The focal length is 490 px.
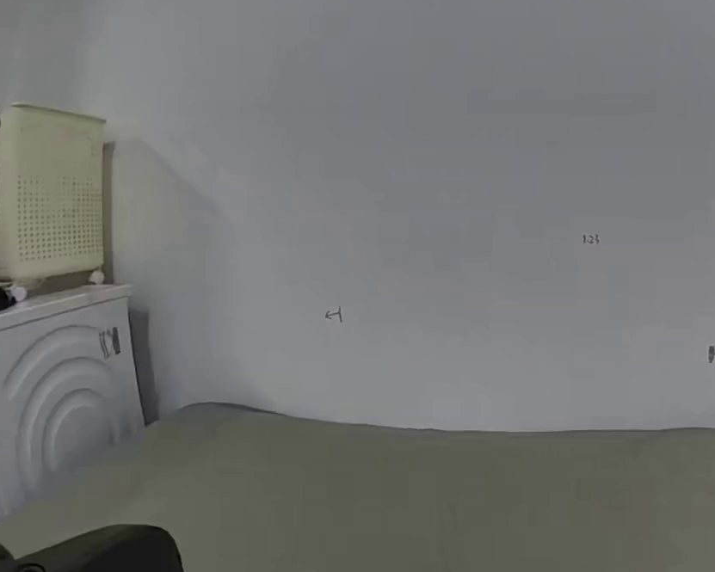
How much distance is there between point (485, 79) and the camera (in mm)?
1084

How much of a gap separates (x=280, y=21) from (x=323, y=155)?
414mm

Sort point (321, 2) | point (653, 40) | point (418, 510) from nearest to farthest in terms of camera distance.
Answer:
1. point (418, 510)
2. point (653, 40)
3. point (321, 2)

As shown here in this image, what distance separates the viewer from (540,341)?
111.1 centimetres

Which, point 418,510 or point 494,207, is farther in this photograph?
point 494,207

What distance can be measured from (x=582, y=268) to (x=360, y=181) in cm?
58.4

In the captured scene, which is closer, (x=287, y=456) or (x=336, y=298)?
(x=287, y=456)

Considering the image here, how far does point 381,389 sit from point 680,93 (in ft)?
3.511

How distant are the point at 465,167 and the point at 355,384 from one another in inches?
24.33

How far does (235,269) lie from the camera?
133.4 cm

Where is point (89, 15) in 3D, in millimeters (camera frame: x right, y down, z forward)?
(-993, -937, 1422)

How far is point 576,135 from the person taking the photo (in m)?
1.036

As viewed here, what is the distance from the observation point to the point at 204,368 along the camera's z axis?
1404mm

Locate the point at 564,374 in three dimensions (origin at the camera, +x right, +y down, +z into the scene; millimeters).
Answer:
(501, 218, 1099)

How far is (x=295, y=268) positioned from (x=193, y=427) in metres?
0.486

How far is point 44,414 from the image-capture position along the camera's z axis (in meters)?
0.988

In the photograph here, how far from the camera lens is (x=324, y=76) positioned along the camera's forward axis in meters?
1.200

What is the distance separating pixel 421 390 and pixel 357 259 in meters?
0.367

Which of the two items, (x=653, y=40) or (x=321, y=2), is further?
(x=321, y=2)

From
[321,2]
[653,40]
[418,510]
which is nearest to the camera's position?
[418,510]

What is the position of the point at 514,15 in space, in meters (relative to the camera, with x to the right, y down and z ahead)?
(0.356, -0.675, 1.044)

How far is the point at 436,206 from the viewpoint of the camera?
1.152m

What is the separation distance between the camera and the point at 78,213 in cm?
129.6
